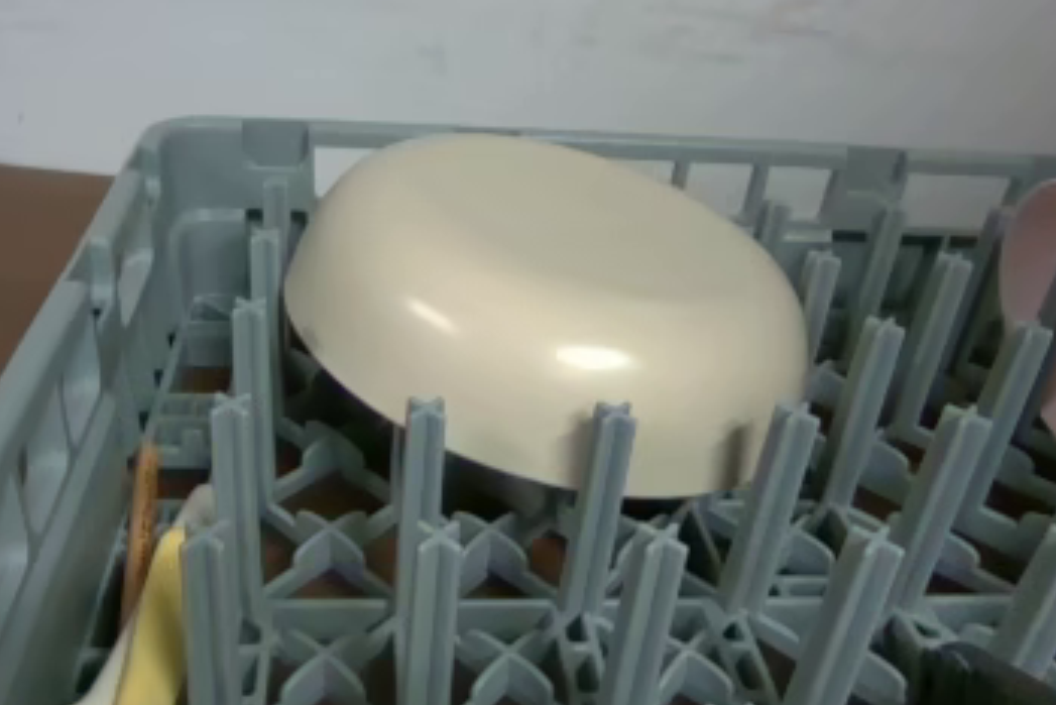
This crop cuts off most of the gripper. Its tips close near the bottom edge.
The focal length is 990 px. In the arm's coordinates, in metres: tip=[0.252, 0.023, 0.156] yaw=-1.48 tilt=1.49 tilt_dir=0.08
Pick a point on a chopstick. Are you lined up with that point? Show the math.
Chopstick: pixel (137, 500)
Where the gripper would land if lowered straight down: below the image
Offset right in the image ≈ -0.098 m
Offset up in the image ≈ 0.194 m
Image right, in the arm's axes = (cos(yaw), sin(yaw)) = (cos(-1.48), sin(-1.48)) = (0.091, -0.996)
Image up, in the arm's axes = (-sin(yaw), cos(yaw)) = (0.996, 0.091)
Move = offset right * image right + offset up * image up = -0.098 * (0.091, -0.996) + 0.194 * (0.996, 0.091) = (0.184, 0.115) m
Goal = tip + move = (0.252, 0.023) + (0.184, 0.115) = (0.436, 0.138) m
Length of the move = sqrt(0.184^2 + 0.115^2) = 0.217 m
Lined up (within 0.02 m)? 0.217 >= 0.02, so no
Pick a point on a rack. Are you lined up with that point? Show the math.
Rack: pixel (189, 213)
Where the gripper would land if lowered straight down: below the image
Offset right in the image ≈ -0.115 m
Offset up in the image ≈ 0.348 m
Image right, in the arm's axes = (cos(yaw), sin(yaw)) = (cos(-1.48), sin(-1.48)) = (0.091, -0.996)
Image up, in the arm's axes = (-sin(yaw), cos(yaw)) = (0.996, 0.091)
Move = offset right * image right + offset up * image up = -0.115 * (0.091, -0.996) + 0.348 * (0.996, 0.091) = (0.336, 0.146) m
Goal = tip + move = (0.252, 0.023) + (0.336, 0.146) = (0.588, 0.169) m
Length of the move = sqrt(0.336^2 + 0.146^2) = 0.366 m
Lined up (within 0.02 m)? 0.366 >= 0.02, so no
